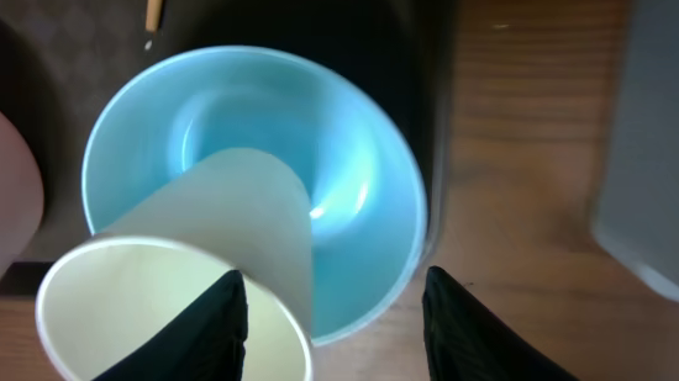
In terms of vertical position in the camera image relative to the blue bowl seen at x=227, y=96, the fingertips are further down.
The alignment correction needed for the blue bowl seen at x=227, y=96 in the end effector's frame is 4.1cm left and 2.6cm up.
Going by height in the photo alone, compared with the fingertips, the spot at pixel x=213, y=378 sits lower.
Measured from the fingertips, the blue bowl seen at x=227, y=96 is 10.0cm away.
